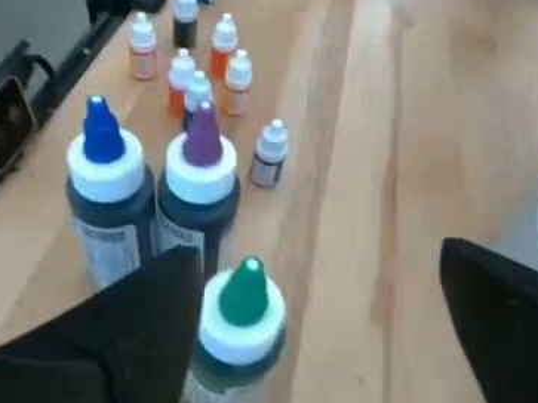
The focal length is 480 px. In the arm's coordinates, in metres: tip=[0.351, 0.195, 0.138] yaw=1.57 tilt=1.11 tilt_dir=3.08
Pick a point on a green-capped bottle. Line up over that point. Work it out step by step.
Green-capped bottle: at (240, 335)
Where the gripper would land: (284, 367)
Offset right in the image ~ -0.016 m
Offset up in the image ~ 0.002 m
Image right, in the arm's axes = (cos(yaw), sin(yaw)) = (cos(1.57), sin(1.57)) = (0.001, 1.000)
Image up, in the arm's axes = (-sin(yaw), cos(yaw)) = (-1.000, 0.001)
Move = offset right * image right + offset up * image up = -0.016 * (0.001, 1.000) + 0.002 * (-1.000, 0.001) = (-0.002, -0.016) m
New position = tip + move = (0.351, 0.195) + (-0.002, -0.016) = (0.349, 0.179) m
Length of the move = sqrt((-0.002)**2 + (-0.016)**2) = 0.016 m
Lined up to begin with (within 0.02 m)? 0.016 < 0.02, so yes
